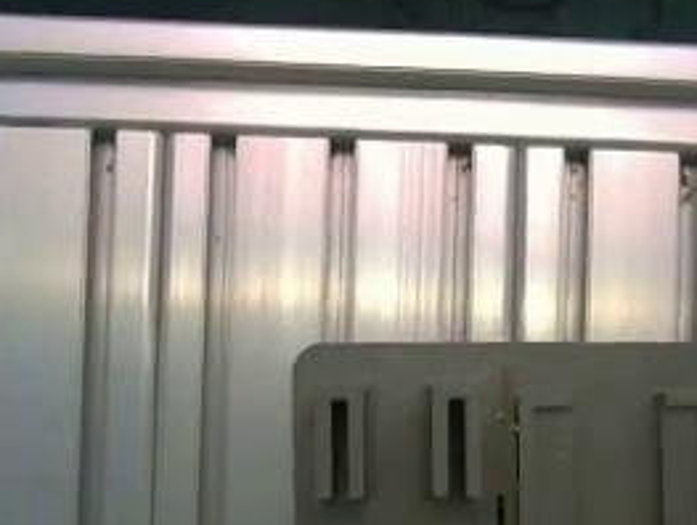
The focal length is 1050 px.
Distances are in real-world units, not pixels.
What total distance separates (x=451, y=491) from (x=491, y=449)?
2.0 centimetres

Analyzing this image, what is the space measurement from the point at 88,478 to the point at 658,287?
7.97 inches

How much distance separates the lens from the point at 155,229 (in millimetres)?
367

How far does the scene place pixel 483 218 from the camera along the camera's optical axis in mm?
360

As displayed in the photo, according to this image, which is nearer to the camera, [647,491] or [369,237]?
[647,491]

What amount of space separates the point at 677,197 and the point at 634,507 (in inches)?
4.21

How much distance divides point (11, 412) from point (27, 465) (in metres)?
0.02

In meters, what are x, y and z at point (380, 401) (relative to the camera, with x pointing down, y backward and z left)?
(0.046, -0.343, -0.011)

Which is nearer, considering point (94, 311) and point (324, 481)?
point (324, 481)

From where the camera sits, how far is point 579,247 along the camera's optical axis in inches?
14.19

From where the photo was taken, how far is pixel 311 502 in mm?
340

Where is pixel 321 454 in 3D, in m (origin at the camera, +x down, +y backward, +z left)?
(0.059, -0.322, 0.008)

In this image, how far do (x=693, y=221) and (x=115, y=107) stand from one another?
20.0 cm

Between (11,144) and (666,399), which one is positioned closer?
(666,399)

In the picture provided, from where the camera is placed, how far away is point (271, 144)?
14.47 inches

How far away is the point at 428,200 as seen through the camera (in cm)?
36.2

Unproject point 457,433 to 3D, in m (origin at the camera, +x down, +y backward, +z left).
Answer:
(0.054, -0.330, -0.035)

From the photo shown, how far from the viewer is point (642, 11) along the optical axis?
1.23 meters

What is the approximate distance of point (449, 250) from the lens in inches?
14.17

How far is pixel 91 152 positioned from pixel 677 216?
0.20m

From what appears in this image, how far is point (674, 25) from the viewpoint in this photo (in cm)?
122.2
